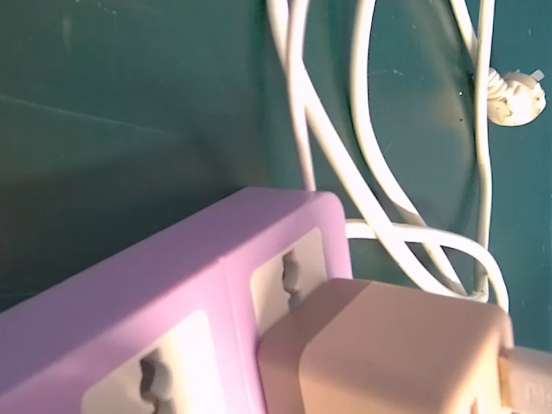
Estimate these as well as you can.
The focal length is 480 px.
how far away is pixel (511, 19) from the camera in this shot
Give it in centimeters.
41.4 cm
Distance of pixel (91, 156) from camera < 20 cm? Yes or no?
Yes
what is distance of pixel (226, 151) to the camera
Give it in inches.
6.0 in
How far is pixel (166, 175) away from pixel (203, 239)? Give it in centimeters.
2.3 cm
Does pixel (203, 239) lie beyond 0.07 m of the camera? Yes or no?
Yes
